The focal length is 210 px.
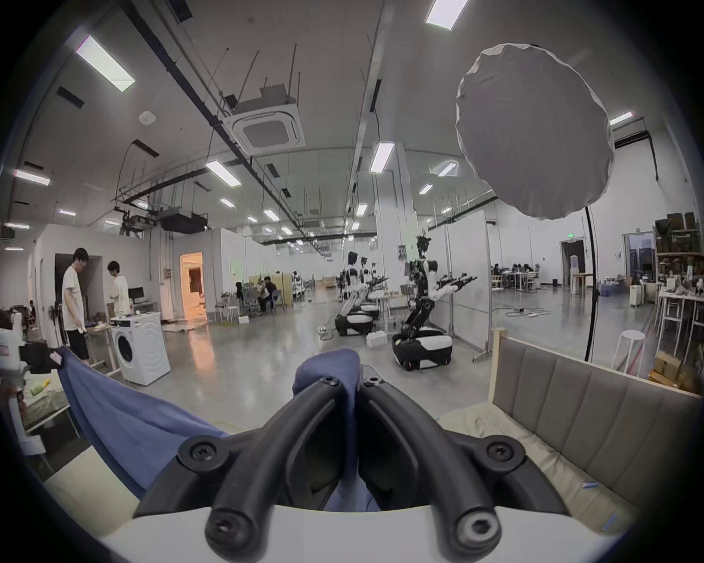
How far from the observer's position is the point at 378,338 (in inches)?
124.10

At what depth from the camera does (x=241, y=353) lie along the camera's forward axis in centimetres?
305.4

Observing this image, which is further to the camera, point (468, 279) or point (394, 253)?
point (394, 253)

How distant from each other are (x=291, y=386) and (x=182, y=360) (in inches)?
83.16

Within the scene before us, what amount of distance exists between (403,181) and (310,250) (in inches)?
168.56

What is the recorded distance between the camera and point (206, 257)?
20.054 feet

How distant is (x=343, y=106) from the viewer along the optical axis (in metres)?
3.93

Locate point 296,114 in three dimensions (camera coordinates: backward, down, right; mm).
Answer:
(-2110, -2210, -730)

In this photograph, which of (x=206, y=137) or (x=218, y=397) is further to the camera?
(x=206, y=137)

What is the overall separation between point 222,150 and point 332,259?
18.051 feet

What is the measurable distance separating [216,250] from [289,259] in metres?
2.78

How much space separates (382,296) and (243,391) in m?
2.55

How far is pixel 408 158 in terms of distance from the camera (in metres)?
6.43

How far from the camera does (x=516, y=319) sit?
3533 millimetres

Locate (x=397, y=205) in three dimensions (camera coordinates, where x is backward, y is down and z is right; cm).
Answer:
(-592.6, -232.3, 136.8)

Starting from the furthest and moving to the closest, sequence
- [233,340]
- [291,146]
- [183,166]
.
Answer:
[183,166], [233,340], [291,146]

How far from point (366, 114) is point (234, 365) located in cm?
496.0

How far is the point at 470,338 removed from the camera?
2.57 m

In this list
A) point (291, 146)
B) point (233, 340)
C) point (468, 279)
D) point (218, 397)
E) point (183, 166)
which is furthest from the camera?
point (183, 166)

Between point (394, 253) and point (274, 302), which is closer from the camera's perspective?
point (394, 253)

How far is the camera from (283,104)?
1.97 meters

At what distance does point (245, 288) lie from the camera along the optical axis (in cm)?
606.4

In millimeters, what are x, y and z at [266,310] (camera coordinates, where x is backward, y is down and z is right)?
(-6770, 969, -2930)
